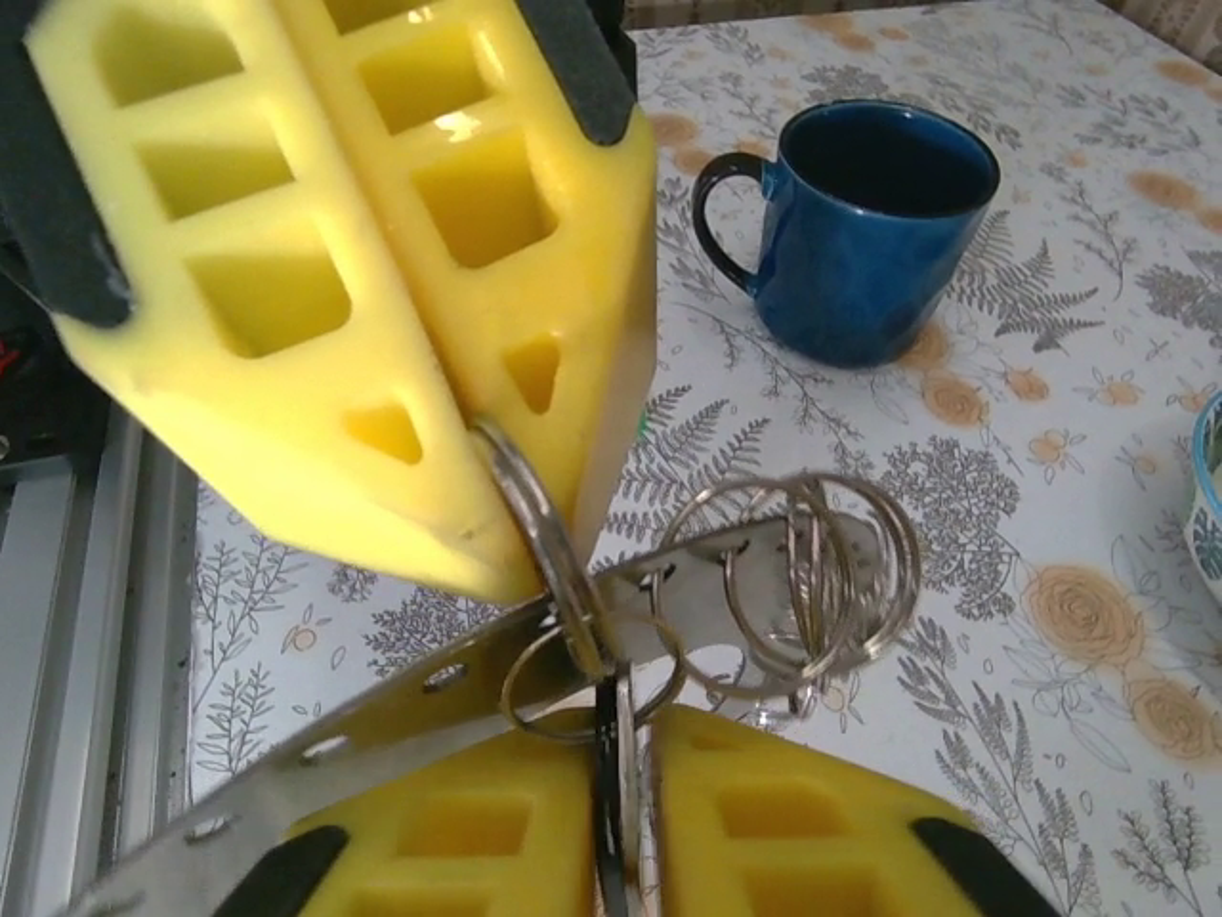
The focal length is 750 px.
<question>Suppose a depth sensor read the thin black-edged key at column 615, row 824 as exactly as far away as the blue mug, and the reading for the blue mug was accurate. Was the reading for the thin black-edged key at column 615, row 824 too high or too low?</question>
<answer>Too high.</answer>
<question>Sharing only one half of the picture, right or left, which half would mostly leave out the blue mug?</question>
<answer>Left.</answer>
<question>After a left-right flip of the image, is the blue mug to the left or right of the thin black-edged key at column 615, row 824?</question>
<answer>Left.</answer>
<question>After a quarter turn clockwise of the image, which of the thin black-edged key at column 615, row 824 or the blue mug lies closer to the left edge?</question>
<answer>The thin black-edged key.</answer>
